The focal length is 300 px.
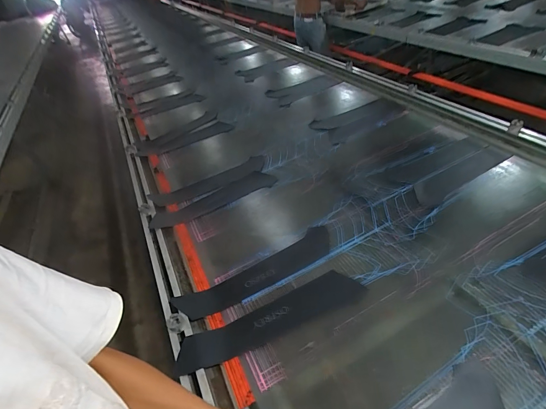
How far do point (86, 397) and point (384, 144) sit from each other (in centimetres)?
115.4

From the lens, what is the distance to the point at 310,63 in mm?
2065

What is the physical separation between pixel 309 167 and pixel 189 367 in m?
0.785

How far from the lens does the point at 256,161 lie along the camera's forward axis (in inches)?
48.14

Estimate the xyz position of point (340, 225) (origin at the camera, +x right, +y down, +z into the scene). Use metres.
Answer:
(0.206, 0.064, 0.893)

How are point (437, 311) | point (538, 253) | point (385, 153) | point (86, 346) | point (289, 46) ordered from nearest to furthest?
1. point (86, 346)
2. point (437, 311)
3. point (538, 253)
4. point (385, 153)
5. point (289, 46)

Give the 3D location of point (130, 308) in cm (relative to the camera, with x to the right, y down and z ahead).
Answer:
(-83.2, 61.1, 178.0)

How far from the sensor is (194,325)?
2.423 ft

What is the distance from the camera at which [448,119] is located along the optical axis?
130.3 cm

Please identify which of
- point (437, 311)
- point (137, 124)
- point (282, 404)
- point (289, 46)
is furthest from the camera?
point (289, 46)

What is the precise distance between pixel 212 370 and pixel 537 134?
55.09 inches

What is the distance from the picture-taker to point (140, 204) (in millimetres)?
1068

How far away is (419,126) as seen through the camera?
124.1 centimetres

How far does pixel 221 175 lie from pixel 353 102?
90.0 centimetres

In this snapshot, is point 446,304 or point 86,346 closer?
point 86,346

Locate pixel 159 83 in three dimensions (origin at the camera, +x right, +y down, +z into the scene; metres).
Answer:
(-0.890, -0.946, 2.453)

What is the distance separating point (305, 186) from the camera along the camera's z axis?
1.055m

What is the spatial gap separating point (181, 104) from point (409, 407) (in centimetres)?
183.6

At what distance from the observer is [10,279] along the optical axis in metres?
0.270

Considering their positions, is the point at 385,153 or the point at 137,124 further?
the point at 137,124

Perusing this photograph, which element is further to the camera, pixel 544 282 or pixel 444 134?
pixel 444 134

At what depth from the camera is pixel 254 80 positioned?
1964mm

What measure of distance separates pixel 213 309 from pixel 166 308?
0.121 m
